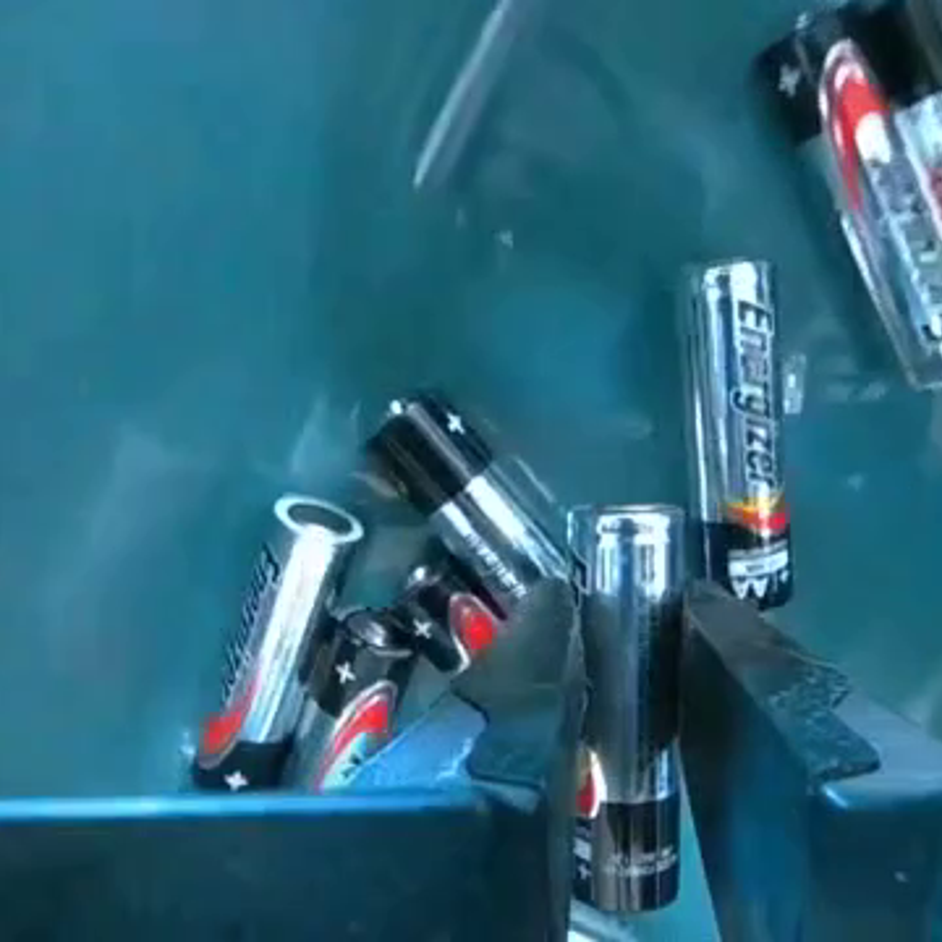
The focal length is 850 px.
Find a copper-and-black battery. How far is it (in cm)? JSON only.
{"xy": [362, 665], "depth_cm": 12.9}
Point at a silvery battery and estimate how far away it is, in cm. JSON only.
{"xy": [733, 414], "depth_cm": 11.6}
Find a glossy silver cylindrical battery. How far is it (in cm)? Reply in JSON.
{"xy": [822, 82], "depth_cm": 11.1}
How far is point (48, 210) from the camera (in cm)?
12.3
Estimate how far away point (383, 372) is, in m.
0.129
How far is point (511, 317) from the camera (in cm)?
12.6
